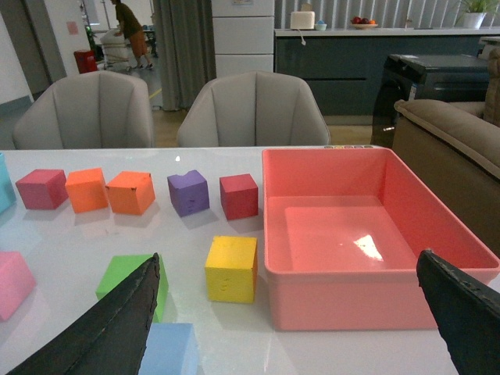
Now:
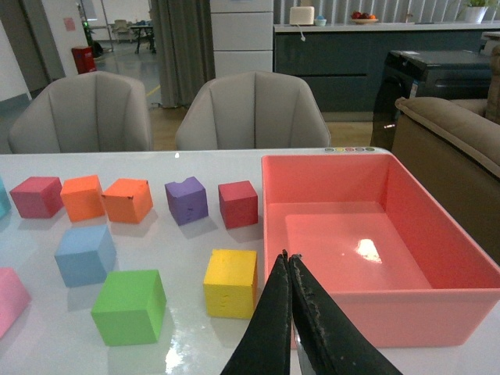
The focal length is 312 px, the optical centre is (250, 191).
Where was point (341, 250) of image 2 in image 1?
[339, 240]
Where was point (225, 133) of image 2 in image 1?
[226, 131]
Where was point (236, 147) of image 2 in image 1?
[237, 145]
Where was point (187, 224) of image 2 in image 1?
[188, 216]
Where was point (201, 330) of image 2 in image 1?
[203, 313]
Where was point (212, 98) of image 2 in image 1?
[213, 97]
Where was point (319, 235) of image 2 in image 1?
[318, 226]
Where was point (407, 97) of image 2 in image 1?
[406, 99]
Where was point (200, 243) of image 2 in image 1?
[201, 233]
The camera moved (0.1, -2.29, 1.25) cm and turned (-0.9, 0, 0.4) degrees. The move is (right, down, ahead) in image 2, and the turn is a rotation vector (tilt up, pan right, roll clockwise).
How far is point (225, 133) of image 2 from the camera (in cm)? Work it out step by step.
Same point in image 1: (226, 131)
Lens distortion: small
Corrected for the turn = (226, 131) rotated by (0.9, 0, -0.4) degrees = (225, 126)
Shift in y = 126 - 133 = -7 px, too small to triangulate
Depth ≈ 103.9 cm
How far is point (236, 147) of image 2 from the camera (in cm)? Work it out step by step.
Same point in image 1: (237, 145)
Lens distortion: small
Corrected for the turn = (237, 145) rotated by (0.9, 0, -0.4) degrees = (237, 140)
Shift in y = 140 - 147 = -7 px, too small to triangulate
Depth ≈ 106.2 cm
